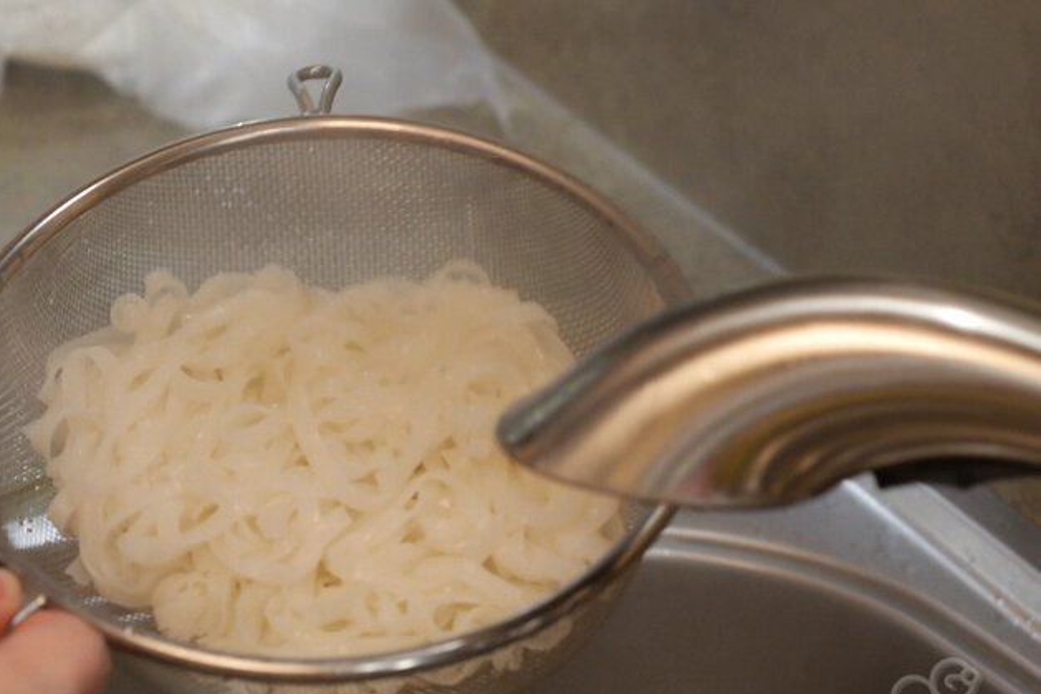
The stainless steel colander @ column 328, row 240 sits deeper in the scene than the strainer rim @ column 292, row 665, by 7.2 inches.
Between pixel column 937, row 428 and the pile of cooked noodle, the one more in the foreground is pixel column 937, row 428.
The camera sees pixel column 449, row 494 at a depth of 25.6 inches.
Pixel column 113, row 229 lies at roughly 28.2 inches from the camera.
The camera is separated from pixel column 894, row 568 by 27.9 inches.
